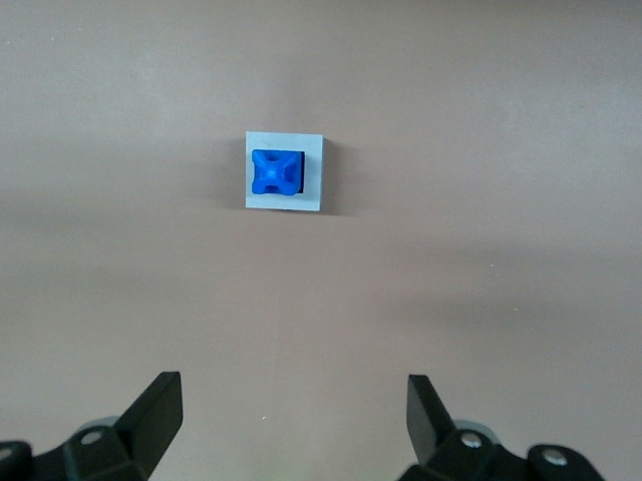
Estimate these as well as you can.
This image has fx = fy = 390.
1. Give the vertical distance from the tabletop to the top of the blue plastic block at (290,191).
around 0.100 m
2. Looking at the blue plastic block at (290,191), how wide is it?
around 0.092 m
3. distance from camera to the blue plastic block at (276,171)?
around 0.440 m
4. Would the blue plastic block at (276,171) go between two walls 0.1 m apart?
yes
